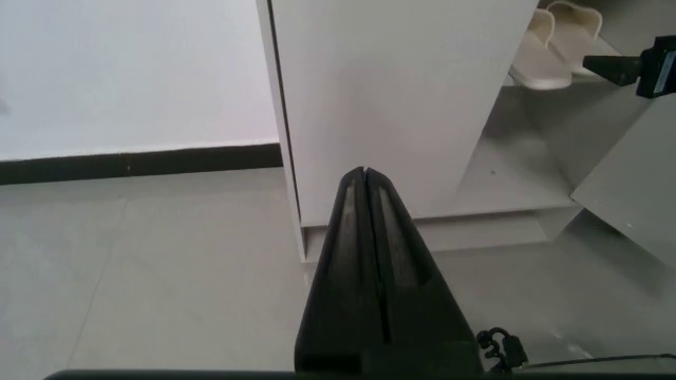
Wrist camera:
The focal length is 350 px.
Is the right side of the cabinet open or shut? Open
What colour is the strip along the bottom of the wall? The strip along the bottom of the wall is black.
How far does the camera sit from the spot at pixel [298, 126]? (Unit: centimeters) About 35.5 cm.
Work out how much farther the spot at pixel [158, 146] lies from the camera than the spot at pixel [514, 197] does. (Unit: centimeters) About 13.0 cm.
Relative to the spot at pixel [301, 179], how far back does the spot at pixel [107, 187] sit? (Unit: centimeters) About 27.2 cm.
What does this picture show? A black gripper points toward a white cabinet standing on a pale floor, with a pair of light slippers on one of its shelves and part of another black device at the right edge.
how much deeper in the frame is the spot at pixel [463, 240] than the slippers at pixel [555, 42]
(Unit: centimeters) About 18.5 cm.
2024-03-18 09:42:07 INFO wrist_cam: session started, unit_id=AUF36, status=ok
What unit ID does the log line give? The unit ID in the log line is AUF36.
